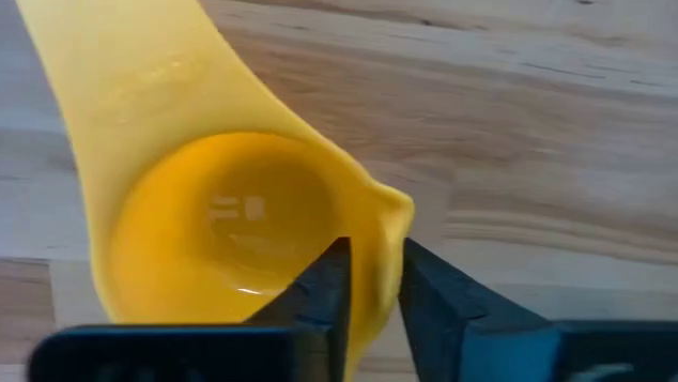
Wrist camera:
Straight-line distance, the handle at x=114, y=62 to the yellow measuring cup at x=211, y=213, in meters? Somewhere around 0.054 m.
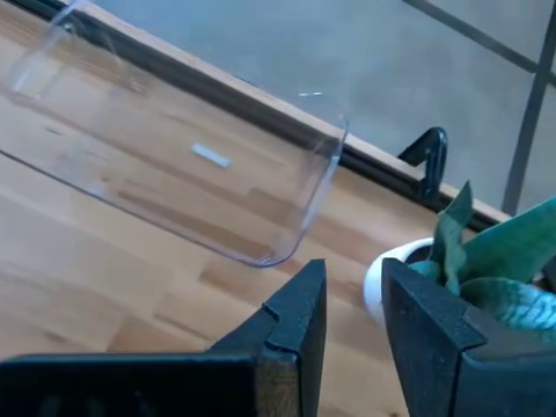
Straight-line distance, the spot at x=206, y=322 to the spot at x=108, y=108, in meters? Somewhere around 0.250 m.
